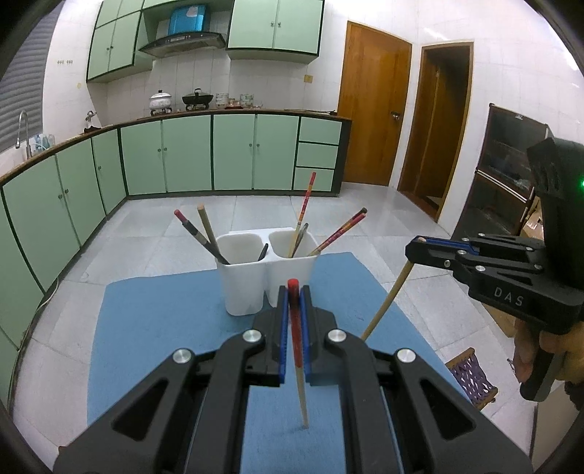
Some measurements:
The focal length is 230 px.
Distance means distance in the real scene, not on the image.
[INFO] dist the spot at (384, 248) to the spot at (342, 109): 1.65 m
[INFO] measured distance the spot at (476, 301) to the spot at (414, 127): 2.15 m
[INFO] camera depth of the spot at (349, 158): 2.51 m
